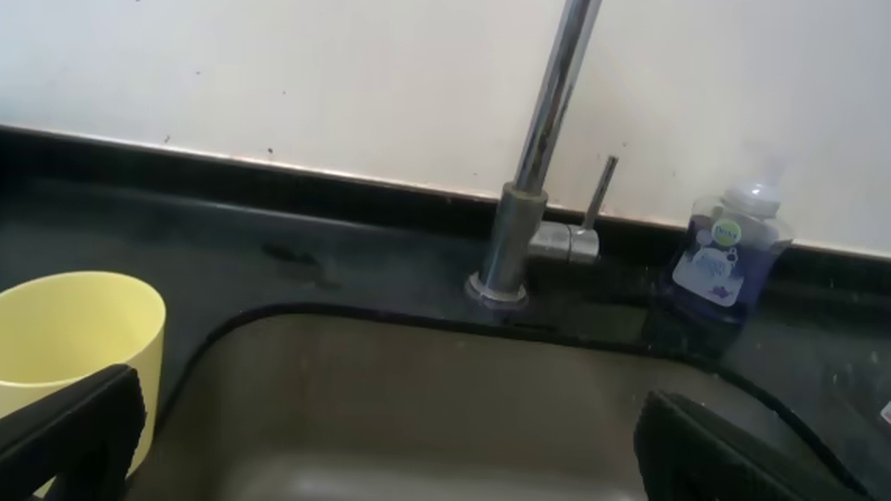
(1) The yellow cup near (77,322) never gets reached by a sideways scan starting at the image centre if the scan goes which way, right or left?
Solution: Right.
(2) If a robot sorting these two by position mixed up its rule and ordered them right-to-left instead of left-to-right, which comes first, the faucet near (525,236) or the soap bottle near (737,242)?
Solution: The soap bottle.
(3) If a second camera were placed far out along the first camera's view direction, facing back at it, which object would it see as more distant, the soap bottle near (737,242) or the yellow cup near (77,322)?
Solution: The yellow cup.
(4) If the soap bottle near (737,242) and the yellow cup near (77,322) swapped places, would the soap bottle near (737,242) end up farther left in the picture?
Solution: Yes.
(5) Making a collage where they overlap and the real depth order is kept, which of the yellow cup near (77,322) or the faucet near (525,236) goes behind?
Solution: The faucet.
